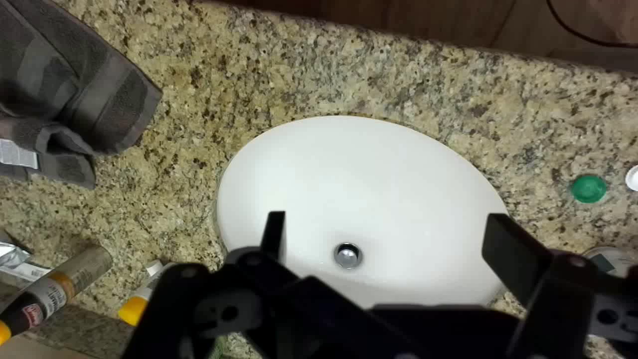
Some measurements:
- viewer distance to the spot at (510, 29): 43.0 inches
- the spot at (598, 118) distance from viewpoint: 14.9 inches
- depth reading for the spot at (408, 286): 21.2 inches
